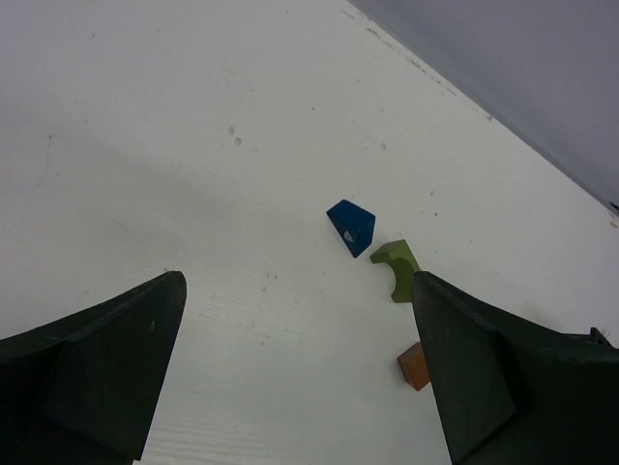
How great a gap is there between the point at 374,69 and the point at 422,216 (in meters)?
0.19

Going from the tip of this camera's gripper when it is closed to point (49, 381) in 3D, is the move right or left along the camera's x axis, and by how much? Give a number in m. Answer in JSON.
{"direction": "left", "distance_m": 0.045}

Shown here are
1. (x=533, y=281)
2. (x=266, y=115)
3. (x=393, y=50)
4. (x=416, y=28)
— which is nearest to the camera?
(x=266, y=115)

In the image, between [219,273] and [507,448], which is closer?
[507,448]

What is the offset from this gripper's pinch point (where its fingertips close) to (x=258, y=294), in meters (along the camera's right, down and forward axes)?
(-0.041, 0.027, 0.180)

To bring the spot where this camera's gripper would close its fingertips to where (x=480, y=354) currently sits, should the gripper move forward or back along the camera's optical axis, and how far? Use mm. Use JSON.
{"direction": "back", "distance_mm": 58}

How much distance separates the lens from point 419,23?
51.0cm

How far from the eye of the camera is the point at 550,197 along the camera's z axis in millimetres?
633

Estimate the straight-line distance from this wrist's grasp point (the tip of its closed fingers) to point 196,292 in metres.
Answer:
0.18

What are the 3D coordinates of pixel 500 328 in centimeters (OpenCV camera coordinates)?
(4.3, 2.1, 8.6)

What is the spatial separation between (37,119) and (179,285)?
0.690 feet

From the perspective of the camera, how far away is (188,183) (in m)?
0.31

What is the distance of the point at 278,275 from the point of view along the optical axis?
34.1 cm

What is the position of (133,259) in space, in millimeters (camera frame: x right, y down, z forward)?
(-136, 18, 280)

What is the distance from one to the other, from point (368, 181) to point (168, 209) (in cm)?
21.7

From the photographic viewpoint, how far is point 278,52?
38.5 cm

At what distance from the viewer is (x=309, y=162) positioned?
38.2 cm

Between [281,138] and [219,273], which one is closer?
[219,273]

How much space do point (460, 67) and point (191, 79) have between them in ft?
1.36

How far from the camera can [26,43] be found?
26.8 cm

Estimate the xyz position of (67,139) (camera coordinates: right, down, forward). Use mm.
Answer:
(-180, -70, 271)

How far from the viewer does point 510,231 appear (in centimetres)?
55.0

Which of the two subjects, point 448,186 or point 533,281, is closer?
point 448,186

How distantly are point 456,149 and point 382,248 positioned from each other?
0.21 meters

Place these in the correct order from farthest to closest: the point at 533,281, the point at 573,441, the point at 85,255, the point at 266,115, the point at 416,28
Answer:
the point at 533,281 > the point at 416,28 > the point at 266,115 > the point at 85,255 > the point at 573,441

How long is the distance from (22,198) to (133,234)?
2.85 inches

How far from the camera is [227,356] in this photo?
0.30 meters
